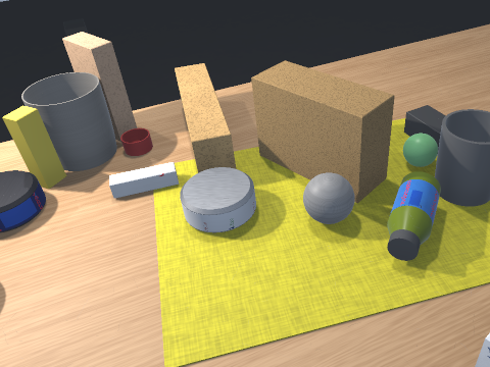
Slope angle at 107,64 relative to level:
90 degrees
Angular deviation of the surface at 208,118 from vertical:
90 degrees
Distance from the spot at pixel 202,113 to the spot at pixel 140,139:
137 millimeters
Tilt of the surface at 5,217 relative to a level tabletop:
90 degrees
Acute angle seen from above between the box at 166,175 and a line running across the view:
13 degrees
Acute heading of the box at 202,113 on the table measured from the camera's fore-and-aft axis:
7 degrees
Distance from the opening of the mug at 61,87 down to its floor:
97 millimeters
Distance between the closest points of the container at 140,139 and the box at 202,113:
54 millimeters
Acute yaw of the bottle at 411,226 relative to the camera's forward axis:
31 degrees
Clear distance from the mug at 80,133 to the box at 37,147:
5 millimeters
